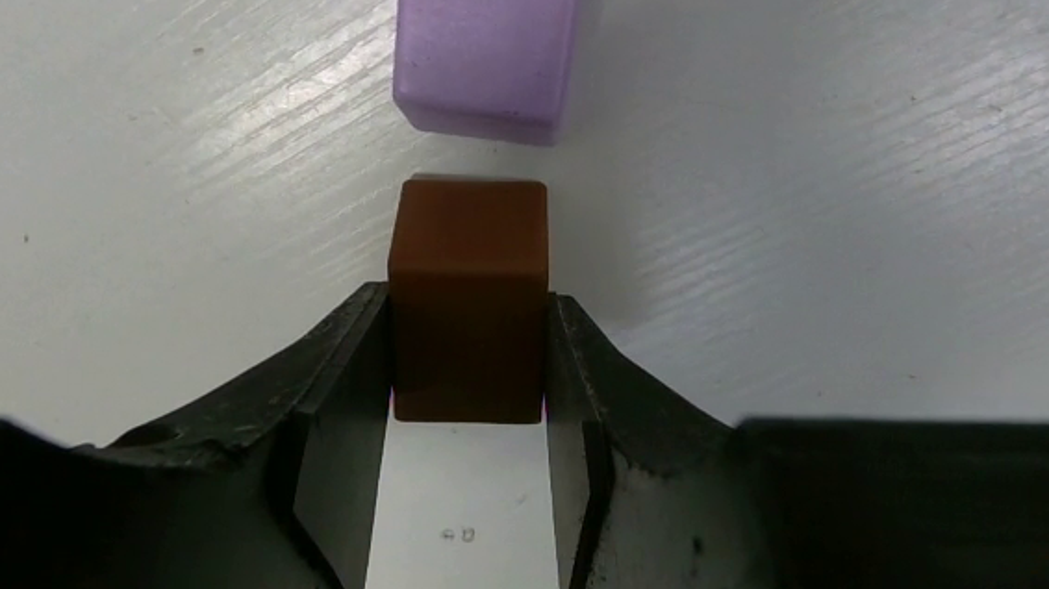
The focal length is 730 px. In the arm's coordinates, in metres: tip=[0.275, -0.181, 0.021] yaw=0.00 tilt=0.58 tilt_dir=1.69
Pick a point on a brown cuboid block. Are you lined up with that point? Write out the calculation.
Brown cuboid block: pixel (469, 254)
Going straight down, the gripper lands at: (466, 306)
Offset right in the image ≈ 0.002 m
Offset up in the image ≈ 0.015 m
Image right, in the arm's axes = (cos(yaw), sin(yaw)) = (cos(0.00), sin(0.00)) = (1.000, 0.000)
Image up, in the arm's axes = (-sin(yaw), cos(yaw)) = (0.000, 1.000)
Move = offset right × image right + offset up × image up = 0.002 × (1.000, 0.000) + 0.015 × (0.000, 1.000) = (0.002, 0.015) m
Goal = tip + move = (0.275, -0.181) + (0.002, 0.015) = (0.277, -0.166) m
Length of the move = √(0.002² + 0.015²) = 0.015 m
Lined up (within 0.02 m)? 0.015 < 0.02, so yes
